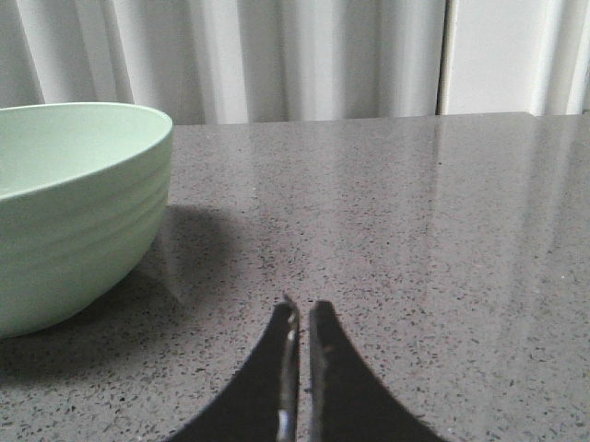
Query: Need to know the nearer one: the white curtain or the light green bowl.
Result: the light green bowl
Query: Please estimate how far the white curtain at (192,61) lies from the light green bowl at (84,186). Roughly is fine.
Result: 504 mm
